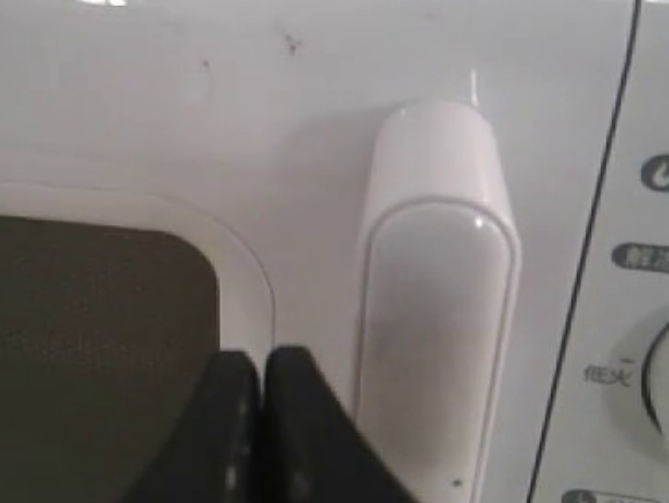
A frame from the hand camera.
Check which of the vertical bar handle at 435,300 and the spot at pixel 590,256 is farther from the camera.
the spot at pixel 590,256
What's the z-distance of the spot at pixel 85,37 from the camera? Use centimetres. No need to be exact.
14 cm
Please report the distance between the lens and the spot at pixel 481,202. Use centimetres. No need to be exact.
12 cm
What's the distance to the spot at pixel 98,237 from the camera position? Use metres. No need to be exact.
0.17 m
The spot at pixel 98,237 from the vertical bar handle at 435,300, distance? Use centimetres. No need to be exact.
8 cm
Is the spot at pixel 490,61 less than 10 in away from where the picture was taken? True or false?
true
